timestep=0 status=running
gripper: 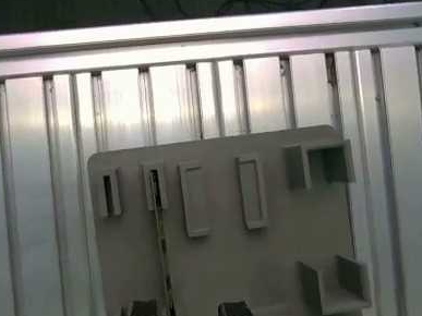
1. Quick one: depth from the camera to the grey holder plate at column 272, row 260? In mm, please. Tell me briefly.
Around 360 mm.
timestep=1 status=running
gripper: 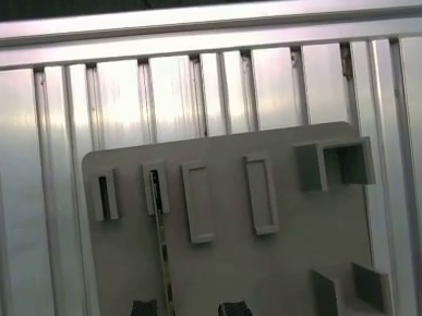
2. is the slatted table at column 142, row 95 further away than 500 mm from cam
no
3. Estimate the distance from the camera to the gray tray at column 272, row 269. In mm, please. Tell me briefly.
Roughly 330 mm from the viewpoint.
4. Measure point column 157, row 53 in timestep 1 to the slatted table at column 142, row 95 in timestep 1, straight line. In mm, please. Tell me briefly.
About 34 mm apart.
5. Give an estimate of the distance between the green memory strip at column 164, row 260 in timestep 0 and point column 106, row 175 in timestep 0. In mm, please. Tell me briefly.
Approximately 81 mm.
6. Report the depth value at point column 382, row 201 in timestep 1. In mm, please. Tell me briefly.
About 353 mm from the camera.
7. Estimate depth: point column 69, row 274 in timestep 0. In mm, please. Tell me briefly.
344 mm.
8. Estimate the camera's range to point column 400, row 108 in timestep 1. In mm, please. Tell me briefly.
Maybe 361 mm.
